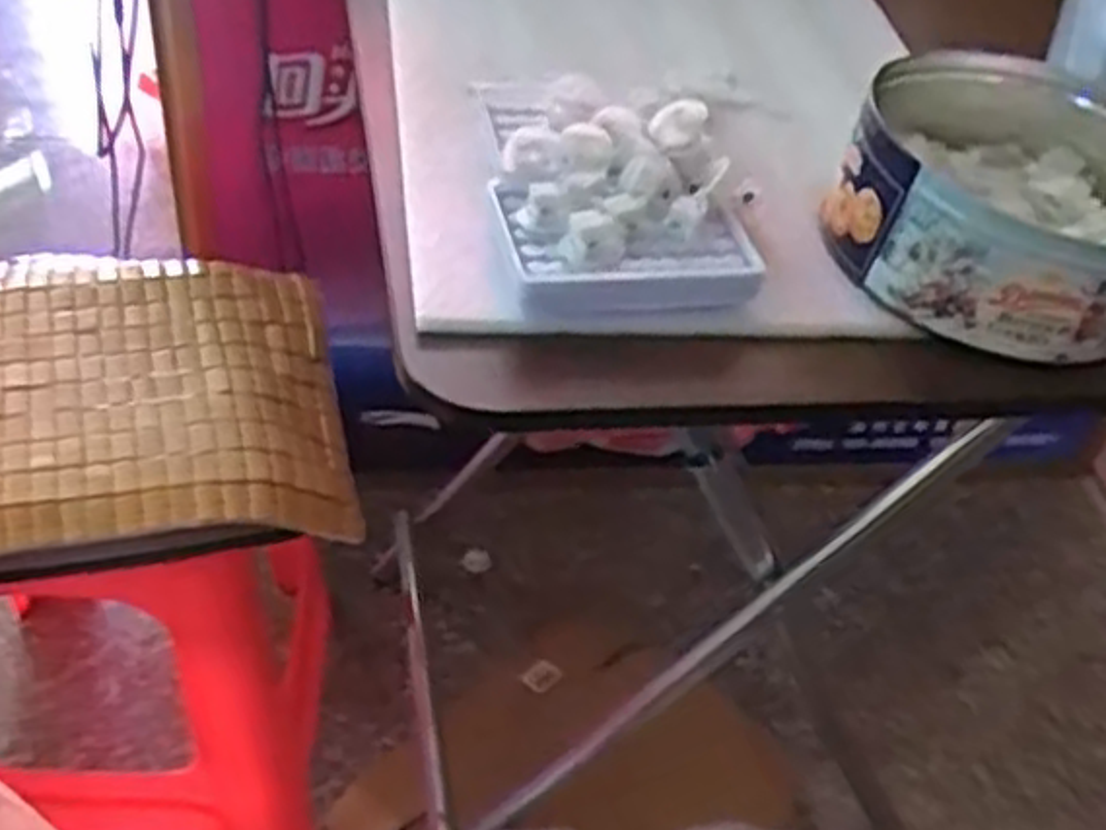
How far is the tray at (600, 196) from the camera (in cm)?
63.9
